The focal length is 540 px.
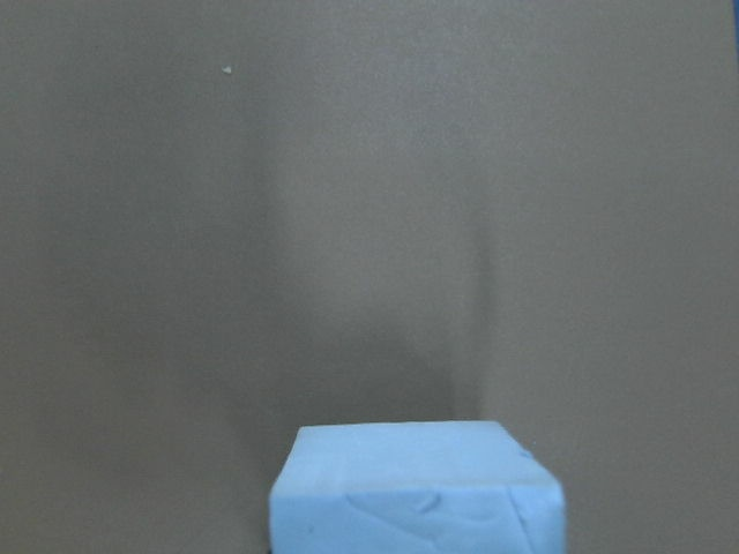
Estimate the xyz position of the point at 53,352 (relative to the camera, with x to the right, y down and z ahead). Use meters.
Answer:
(-0.113, 0.026, 0.191)

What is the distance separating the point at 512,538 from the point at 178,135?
6.86 inches

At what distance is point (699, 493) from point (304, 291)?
167mm

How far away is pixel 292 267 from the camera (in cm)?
20.0

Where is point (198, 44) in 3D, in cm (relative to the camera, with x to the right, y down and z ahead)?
(-6.6, -9.1, 20.7)

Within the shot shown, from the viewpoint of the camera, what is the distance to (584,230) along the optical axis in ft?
0.688

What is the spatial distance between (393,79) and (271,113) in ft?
0.162

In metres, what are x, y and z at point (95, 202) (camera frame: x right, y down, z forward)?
(-0.101, -0.028, 0.198)

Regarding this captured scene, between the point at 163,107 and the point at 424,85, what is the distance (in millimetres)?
101

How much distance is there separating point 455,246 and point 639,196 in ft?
0.253

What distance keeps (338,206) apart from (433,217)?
0.120 ft

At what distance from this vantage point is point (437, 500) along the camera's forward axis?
0.116m

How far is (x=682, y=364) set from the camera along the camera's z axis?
0.207m

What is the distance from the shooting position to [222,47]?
0.207 m

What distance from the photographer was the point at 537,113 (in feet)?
0.700

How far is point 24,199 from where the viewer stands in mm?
196

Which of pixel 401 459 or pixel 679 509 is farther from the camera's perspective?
pixel 679 509

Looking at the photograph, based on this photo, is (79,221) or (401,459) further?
(79,221)

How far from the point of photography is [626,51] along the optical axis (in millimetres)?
219

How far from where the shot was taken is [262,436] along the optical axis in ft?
0.633
